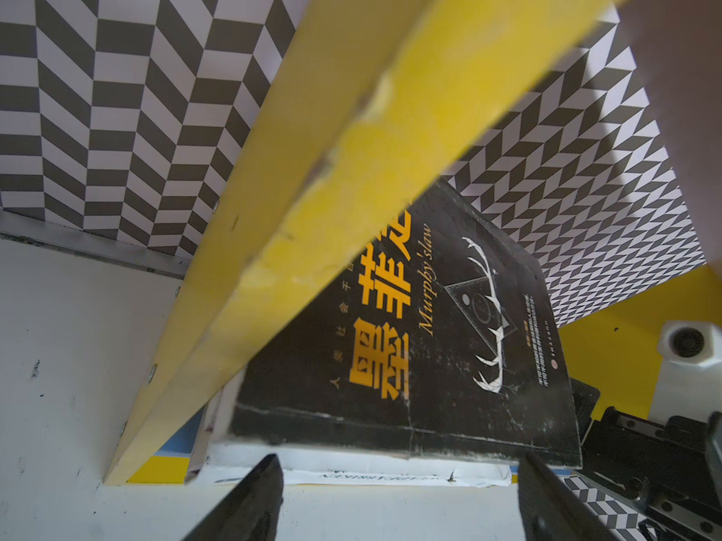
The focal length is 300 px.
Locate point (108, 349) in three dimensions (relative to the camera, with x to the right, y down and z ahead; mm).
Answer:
(-230, 69, 292)

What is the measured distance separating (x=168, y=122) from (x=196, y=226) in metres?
0.115

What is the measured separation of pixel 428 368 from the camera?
129mm

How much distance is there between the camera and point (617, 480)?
19.0cm

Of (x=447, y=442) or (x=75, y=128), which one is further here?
(x=75, y=128)

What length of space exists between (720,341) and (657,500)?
0.389 ft

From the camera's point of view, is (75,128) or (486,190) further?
(486,190)

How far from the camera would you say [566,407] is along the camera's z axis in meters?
0.196

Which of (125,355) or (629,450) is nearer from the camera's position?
(629,450)

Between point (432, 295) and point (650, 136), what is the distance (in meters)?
0.356

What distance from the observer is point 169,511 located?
0.258m

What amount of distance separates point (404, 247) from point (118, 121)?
0.842 feet

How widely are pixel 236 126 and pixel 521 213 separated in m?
0.346

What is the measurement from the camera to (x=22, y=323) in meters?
0.268

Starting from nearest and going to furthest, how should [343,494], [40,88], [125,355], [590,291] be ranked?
[40,88], [125,355], [343,494], [590,291]

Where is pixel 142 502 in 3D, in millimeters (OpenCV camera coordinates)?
(-178, 178, 252)

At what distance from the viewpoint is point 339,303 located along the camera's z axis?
4.38 inches

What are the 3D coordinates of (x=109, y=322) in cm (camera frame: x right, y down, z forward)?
(-23.8, 4.7, 30.3)

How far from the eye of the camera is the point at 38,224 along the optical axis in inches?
12.66

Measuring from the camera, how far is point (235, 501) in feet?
0.233

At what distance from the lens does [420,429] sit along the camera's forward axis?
0.112 m

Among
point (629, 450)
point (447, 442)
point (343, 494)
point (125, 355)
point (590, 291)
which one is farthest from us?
point (590, 291)

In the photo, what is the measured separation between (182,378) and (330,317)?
0.045 metres
